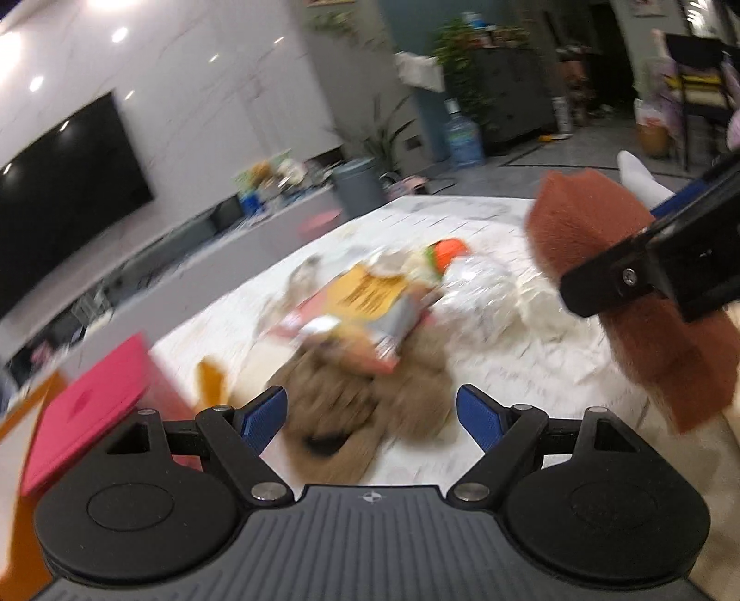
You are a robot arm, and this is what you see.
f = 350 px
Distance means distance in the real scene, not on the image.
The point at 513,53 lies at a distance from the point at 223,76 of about 2.60 metres.
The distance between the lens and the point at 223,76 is 1.51 metres.
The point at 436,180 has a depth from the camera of 2.45 metres.
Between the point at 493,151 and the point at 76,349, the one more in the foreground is the point at 76,349.
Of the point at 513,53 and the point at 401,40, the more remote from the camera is the point at 513,53.
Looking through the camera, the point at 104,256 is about 1.41 metres away.
